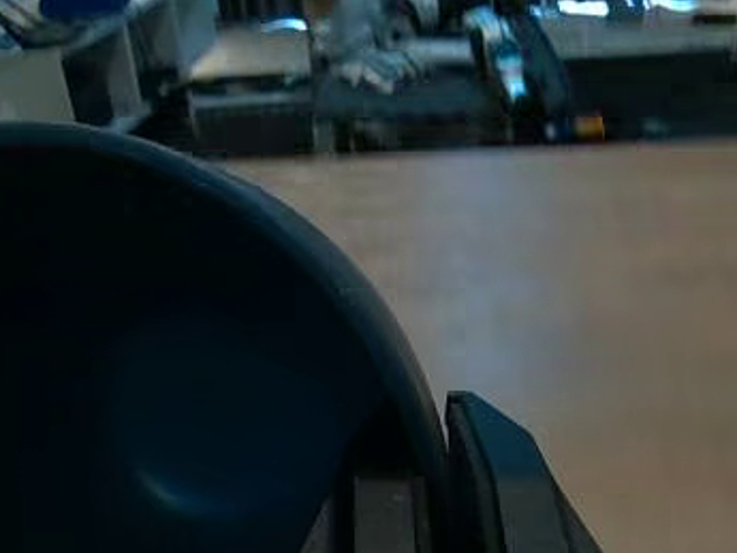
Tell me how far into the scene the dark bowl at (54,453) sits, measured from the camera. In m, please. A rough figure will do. approx. 0.14 m
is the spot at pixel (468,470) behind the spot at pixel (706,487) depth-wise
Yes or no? no
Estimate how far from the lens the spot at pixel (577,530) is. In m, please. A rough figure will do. approx. 0.08 m
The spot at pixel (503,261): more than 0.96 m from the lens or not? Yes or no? no
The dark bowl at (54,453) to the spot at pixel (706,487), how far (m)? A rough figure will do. approx. 0.26 m
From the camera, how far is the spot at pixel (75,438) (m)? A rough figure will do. approx. 0.14 m
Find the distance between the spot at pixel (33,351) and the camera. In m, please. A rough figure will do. approx. 0.13 m
